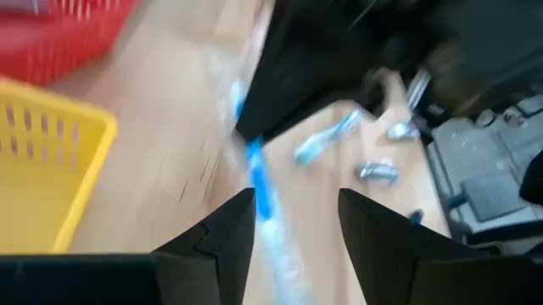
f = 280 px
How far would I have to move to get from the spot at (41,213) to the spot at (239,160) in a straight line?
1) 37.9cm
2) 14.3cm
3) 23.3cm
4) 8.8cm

2) 14.3cm

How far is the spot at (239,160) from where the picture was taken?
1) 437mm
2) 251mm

2) 251mm

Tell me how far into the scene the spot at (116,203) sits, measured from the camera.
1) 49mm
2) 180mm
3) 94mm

2) 180mm

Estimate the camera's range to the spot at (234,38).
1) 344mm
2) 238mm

1) 344mm

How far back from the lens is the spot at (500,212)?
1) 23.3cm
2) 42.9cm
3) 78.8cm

3) 78.8cm

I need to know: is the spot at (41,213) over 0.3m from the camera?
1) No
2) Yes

1) No

